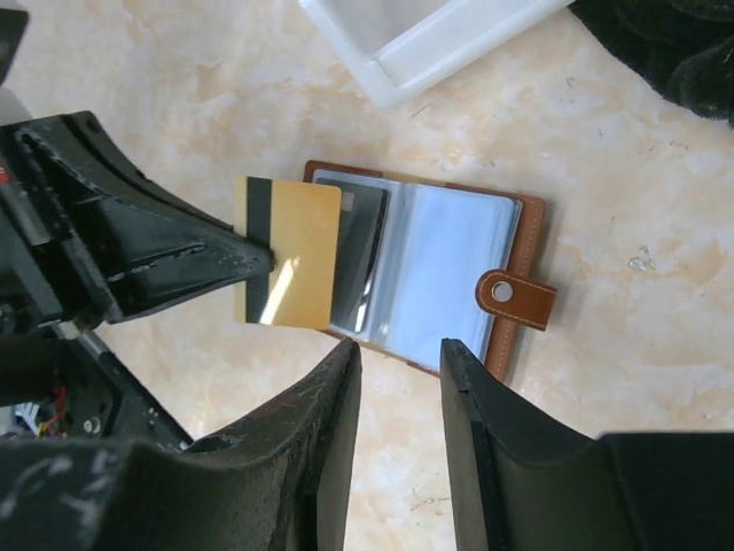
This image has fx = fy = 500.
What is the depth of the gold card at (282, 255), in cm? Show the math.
Actual span ≈ 8.0 cm
Edges: (276, 325), (289, 181)
Span in pixels = √((289 - 276)² + (325 - 181)²) = 145 px
Distance from the camera = focal length × actual span / span in pixels = 500 × 8.0 / 145 = 27.6 cm
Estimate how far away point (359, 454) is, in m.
0.30
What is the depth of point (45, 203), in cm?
21.8
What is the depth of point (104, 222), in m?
0.24
